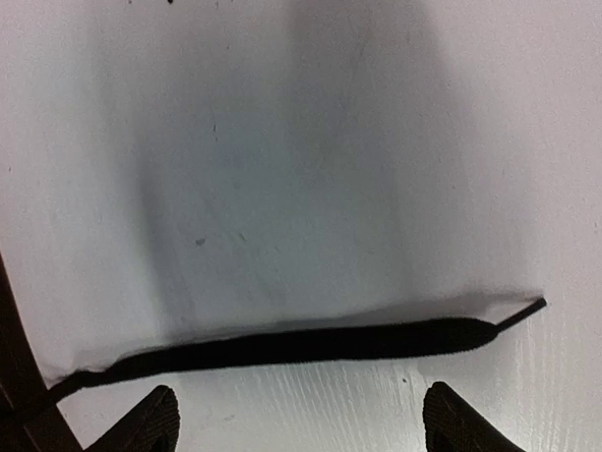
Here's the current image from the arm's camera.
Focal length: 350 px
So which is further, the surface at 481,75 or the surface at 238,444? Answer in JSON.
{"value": "surface at 238,444"}

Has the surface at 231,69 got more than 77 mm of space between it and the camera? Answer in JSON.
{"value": true}

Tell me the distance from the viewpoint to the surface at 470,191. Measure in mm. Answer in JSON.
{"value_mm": 89}

